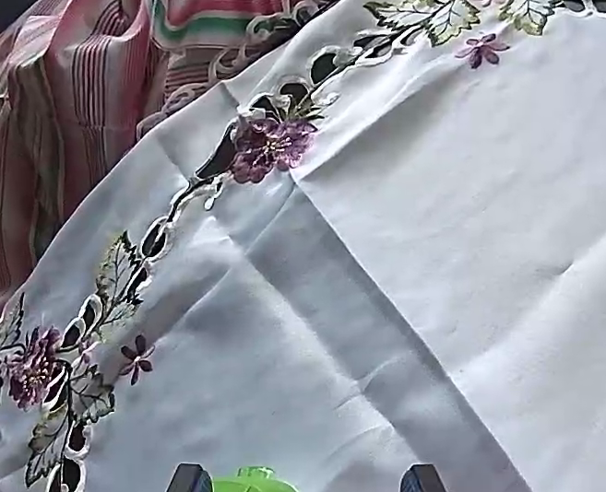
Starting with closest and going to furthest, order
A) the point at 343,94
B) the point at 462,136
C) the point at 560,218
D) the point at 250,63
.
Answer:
1. the point at 560,218
2. the point at 462,136
3. the point at 343,94
4. the point at 250,63

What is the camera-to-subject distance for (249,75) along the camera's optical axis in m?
0.419

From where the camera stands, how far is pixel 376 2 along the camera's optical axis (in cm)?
38.2

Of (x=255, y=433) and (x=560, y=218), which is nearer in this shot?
(x=560, y=218)

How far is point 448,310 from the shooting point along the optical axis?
0.220 m

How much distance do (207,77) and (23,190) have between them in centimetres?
28.3

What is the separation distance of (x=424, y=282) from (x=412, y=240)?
23 mm

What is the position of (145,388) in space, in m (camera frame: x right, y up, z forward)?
(-0.087, -0.077, 0.297)

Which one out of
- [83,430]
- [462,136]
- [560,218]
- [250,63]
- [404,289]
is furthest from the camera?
[250,63]

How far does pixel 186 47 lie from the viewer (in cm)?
45.6

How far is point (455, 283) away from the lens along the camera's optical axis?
22.5 cm

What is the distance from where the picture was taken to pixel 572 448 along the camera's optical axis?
0.527 feet

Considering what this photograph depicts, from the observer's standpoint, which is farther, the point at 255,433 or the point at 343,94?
the point at 343,94

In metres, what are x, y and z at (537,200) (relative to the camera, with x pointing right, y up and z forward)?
(0.098, 0.021, 0.226)

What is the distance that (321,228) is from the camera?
282 millimetres

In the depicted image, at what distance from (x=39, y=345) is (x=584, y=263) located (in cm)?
36.7

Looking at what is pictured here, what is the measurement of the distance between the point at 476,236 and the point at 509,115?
0.241 ft

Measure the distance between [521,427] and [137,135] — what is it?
1.345 ft

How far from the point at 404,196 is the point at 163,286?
0.155 meters

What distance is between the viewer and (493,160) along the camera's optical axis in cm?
25.1

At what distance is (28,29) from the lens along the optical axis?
0.594 m

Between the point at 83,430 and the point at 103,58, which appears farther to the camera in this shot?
the point at 103,58

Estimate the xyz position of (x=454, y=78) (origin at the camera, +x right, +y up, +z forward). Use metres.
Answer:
(0.082, 0.094, 0.297)
